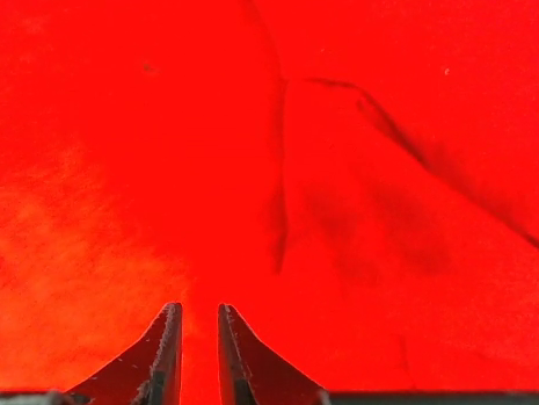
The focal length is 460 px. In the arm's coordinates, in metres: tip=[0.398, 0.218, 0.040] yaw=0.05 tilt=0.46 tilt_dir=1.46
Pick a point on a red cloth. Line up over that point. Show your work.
Red cloth: at (68, 151)
Where the gripper would land: (194, 279)
Gap right in the image ~ -0.040 m
Gap up in the image ~ 0.049 m
Image right, in the arm's axes = (cos(yaw), sin(yaw)) = (cos(0.05), sin(0.05)) = (0.999, 0.050)
Image up, in the arm's axes = (-sin(yaw), cos(yaw)) = (-0.050, 0.999)
Move = gap right * image right + gap up * image up = -0.040 * (0.999, 0.050) + 0.049 * (-0.050, 0.999) = (-0.042, 0.047) m
Goal = tip + move = (0.398, 0.218) + (-0.042, 0.047) = (0.356, 0.265) m
Length of the move = sqrt((-0.042)**2 + 0.047**2) = 0.063 m
Already lined up (within 0.02 m)? 0.063 >= 0.02, so no
